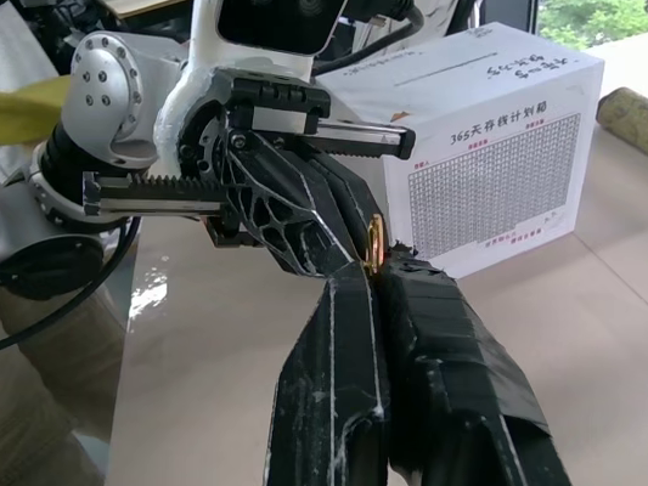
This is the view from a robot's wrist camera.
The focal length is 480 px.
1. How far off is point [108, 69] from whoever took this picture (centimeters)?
22.9
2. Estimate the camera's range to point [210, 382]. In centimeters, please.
34.2
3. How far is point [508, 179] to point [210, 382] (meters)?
0.253
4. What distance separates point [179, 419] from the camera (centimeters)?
32.3
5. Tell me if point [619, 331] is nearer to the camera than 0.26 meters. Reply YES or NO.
NO
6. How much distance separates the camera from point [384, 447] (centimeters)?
5.8
